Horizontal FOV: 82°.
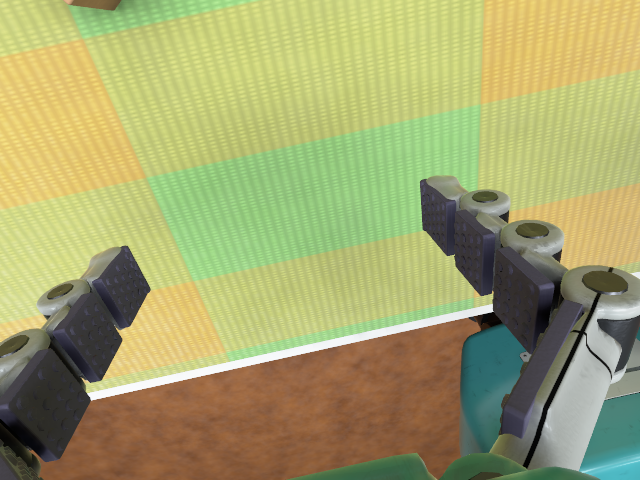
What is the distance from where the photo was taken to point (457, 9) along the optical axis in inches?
12.92

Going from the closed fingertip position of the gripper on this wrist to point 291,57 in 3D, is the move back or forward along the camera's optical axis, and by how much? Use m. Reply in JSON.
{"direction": "forward", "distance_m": 0.184}

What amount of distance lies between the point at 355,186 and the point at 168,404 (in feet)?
5.580

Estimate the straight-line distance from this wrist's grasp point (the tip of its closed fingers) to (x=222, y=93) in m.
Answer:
0.246

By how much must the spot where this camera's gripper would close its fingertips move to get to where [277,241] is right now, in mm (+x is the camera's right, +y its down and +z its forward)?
(-33, 3, 276)

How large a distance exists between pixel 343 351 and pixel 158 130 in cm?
145.7

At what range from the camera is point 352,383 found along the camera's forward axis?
5.784 feet

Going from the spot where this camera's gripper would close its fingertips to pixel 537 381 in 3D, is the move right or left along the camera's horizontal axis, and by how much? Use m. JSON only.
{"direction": "right", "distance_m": 0.053}

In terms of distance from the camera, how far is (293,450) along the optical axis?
198.0 centimetres

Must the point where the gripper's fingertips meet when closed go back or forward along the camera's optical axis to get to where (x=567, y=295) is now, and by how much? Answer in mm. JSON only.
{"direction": "back", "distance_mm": 71}

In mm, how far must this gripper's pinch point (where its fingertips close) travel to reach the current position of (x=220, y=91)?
247

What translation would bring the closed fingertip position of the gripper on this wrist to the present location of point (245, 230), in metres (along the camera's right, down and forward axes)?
(-0.068, -0.009, 0.265)

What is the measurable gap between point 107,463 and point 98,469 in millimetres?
71

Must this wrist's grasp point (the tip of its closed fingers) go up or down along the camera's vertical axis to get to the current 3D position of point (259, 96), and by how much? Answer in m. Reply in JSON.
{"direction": "up", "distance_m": 0.134}

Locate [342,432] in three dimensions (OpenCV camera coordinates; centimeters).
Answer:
(12.0, 102.5, 194.8)

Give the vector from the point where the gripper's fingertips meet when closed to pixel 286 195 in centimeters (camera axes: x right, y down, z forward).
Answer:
(-2.0, -4.7, 24.9)

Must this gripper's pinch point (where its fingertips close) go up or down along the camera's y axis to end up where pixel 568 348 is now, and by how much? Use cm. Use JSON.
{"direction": "down", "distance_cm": 2.1}

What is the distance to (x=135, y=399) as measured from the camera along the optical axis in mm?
1655

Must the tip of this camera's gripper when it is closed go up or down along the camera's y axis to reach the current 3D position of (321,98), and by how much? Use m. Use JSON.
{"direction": "up", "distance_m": 0.135}

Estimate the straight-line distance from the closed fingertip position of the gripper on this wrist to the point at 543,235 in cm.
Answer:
9.2
